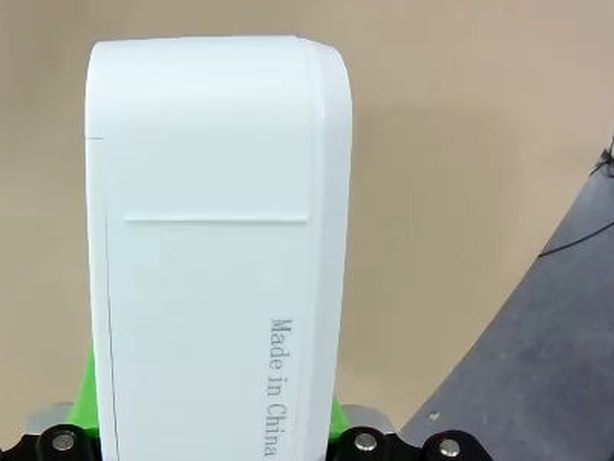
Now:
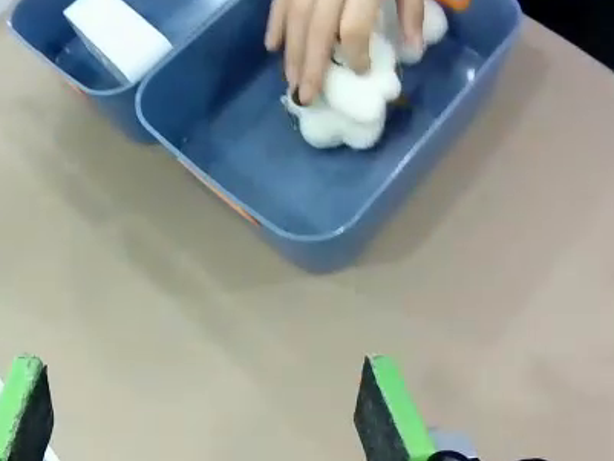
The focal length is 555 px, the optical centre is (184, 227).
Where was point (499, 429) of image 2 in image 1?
hidden
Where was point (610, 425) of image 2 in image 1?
[344, 57]
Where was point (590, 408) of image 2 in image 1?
[309, 34]
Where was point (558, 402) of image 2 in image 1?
[258, 26]
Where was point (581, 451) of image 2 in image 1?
hidden
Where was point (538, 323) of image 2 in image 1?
out of view
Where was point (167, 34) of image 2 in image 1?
out of view
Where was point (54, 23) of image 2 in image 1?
out of view
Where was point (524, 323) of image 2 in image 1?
out of view
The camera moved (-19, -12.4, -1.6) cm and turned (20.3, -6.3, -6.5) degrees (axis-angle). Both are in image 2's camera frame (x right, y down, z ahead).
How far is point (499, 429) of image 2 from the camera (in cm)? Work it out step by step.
Match in image 1: hidden, so can't triangulate
Estimated depth ≈ 33.3 cm
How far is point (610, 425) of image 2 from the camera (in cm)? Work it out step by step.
Match in image 1: (344, 57)
Lens distortion: too large to triangulate
Estimated depth ≈ 30.4 cm
